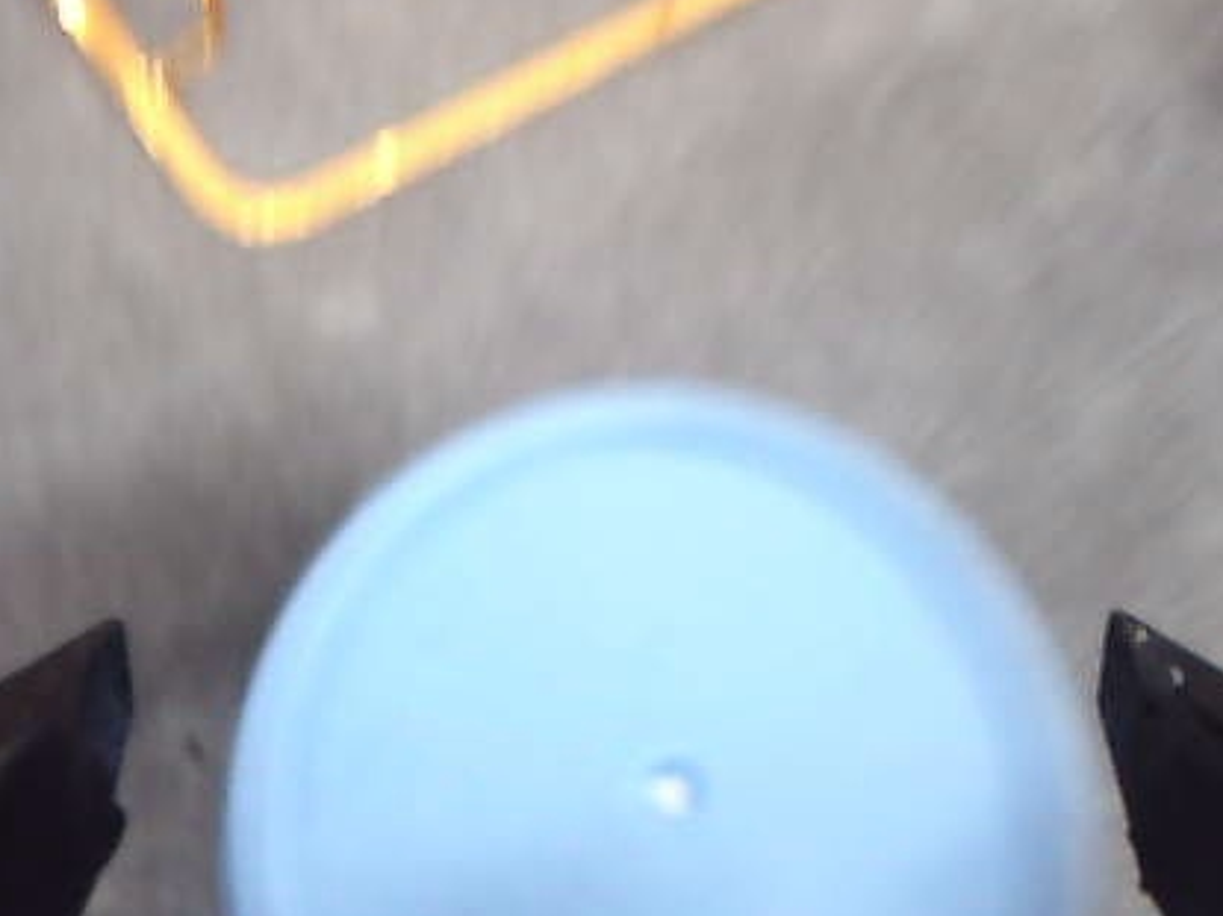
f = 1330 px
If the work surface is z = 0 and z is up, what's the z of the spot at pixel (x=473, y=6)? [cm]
0.0
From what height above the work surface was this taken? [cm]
20.4
